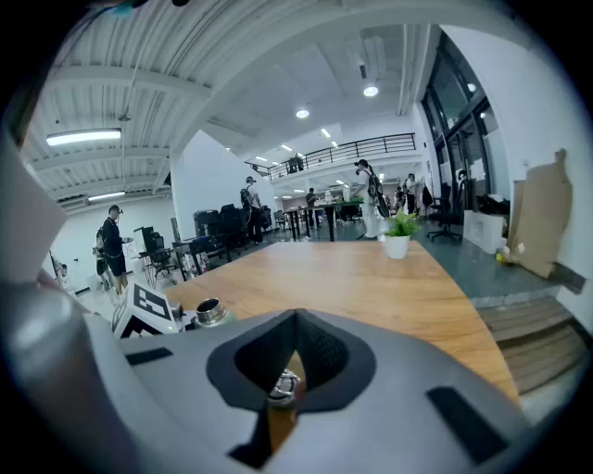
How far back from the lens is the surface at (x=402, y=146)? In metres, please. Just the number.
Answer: 3.74
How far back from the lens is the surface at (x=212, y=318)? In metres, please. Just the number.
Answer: 0.16
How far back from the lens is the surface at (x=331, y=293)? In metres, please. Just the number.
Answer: 0.37
